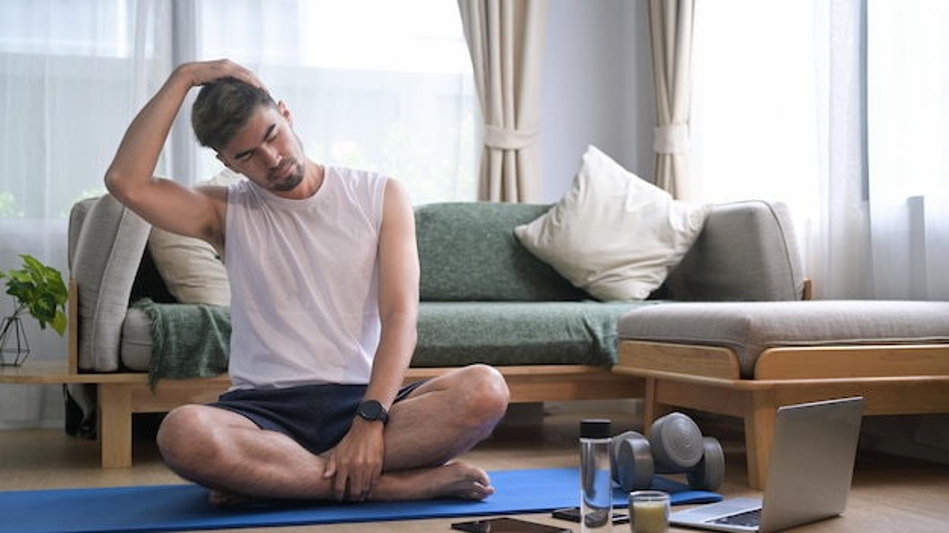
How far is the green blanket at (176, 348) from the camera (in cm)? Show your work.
Opposite edges: (133, 307), (228, 308)
True size ≈ 26.0 cm
Size in the image = √((228 - 133)² + (308 - 307)²) = 95 px
Focal length ≈ 1220 px
Distance = focal length · true size / size in the image = 1220 · 26.0 / 95 = 333.9 cm
